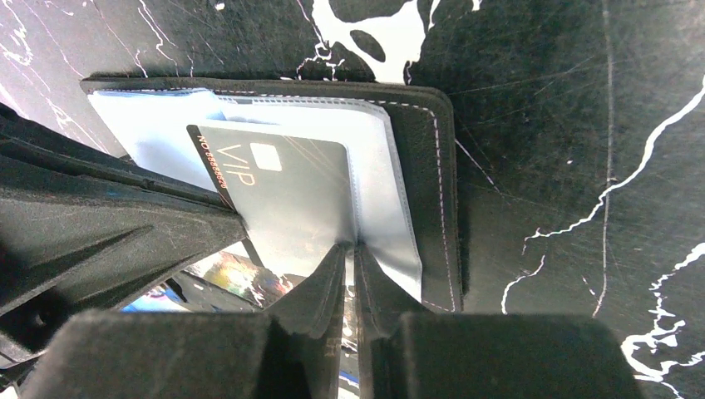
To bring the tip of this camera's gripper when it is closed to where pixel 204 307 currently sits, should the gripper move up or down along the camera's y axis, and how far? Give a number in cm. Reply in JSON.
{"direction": "down", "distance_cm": 10.1}

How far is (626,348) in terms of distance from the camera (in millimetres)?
31

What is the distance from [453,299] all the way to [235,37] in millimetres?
121

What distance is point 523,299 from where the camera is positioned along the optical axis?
0.132 metres

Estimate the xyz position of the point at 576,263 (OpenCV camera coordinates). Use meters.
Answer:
(0.067, 0.018, 0.107)

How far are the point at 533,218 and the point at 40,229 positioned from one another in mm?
145

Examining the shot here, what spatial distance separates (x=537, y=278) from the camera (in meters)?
0.120

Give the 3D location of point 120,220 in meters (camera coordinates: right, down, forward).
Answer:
(-0.077, 0.006, 0.118)

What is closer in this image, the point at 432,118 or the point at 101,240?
the point at 432,118

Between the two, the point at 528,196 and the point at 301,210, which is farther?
the point at 301,210

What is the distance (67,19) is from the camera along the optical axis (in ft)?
0.422

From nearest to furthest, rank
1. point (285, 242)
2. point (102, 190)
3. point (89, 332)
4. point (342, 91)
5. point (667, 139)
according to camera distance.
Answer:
point (89, 332), point (667, 139), point (342, 91), point (102, 190), point (285, 242)

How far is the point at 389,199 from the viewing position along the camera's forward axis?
0.112 m

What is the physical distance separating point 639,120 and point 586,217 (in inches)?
1.19

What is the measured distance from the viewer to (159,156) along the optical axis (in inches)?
6.03

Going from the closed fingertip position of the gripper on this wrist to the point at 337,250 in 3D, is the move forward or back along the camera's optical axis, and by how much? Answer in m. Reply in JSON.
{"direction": "back", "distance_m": 0.019}

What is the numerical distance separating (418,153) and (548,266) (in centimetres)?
5.8

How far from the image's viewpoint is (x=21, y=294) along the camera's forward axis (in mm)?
108

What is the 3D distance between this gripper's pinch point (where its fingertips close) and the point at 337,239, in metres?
0.013

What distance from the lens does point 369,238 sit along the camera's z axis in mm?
132

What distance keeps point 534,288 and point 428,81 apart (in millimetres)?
83

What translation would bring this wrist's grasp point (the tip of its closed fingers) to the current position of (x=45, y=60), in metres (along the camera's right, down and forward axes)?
(-0.127, -0.080, 0.007)

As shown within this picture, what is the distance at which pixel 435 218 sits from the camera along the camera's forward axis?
11.2 centimetres

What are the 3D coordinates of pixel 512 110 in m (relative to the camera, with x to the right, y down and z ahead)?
(0.036, -0.021, 0.081)

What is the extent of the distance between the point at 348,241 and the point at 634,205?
0.281 ft

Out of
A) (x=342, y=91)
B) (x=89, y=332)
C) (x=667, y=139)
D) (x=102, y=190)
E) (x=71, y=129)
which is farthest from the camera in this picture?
(x=71, y=129)

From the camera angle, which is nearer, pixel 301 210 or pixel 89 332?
pixel 89 332
